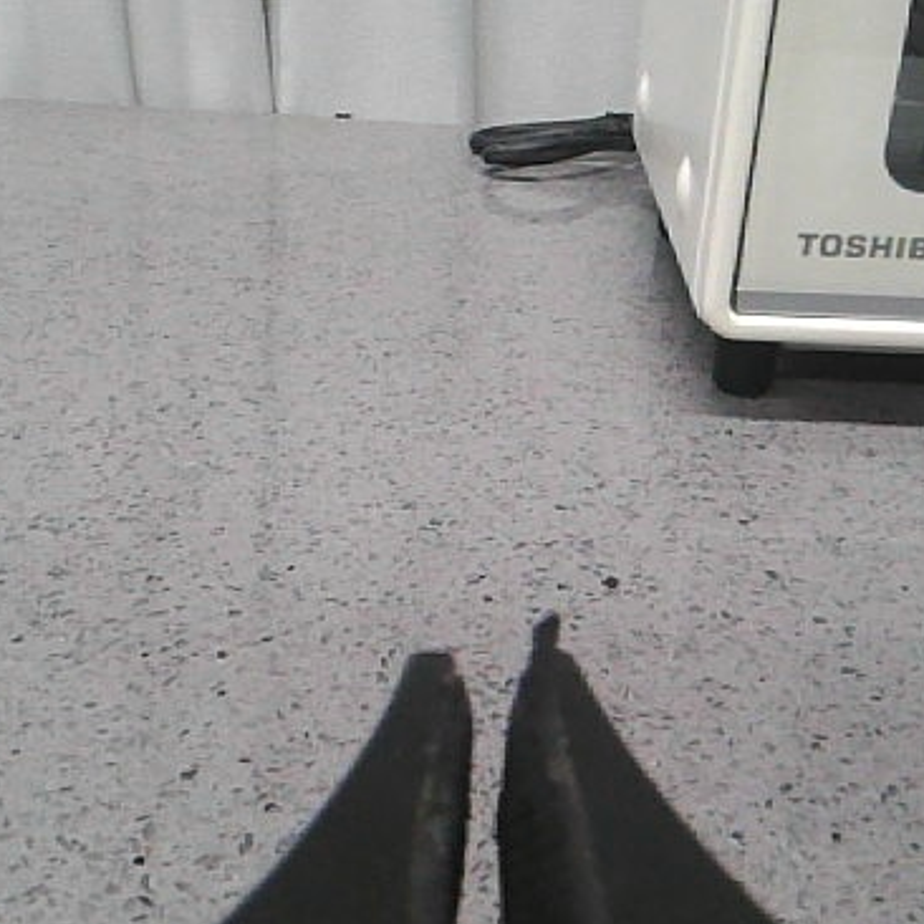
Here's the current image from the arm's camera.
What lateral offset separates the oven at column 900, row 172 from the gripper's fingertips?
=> 10.6cm right
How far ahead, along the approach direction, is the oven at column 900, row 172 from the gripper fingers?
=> Roughly 21.7cm
